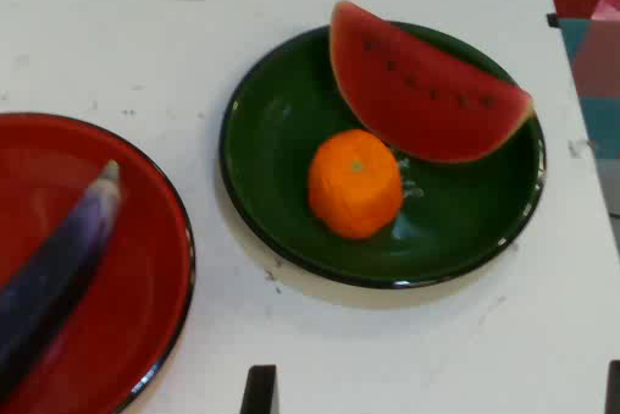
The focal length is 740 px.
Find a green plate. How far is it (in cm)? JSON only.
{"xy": [267, 171], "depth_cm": 51.7}
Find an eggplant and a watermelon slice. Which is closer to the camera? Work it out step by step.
Eggplant: pixel (23, 307), depth ≈ 43.8 cm
Watermelon slice: pixel (425, 79), depth ≈ 48.5 cm
Comparison: 43.8 < 48.5
Closer to the camera: eggplant
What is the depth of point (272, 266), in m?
0.49
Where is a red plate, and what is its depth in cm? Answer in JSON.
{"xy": [145, 331], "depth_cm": 46.4}
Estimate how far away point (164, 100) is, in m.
0.56
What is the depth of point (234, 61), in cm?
58.0
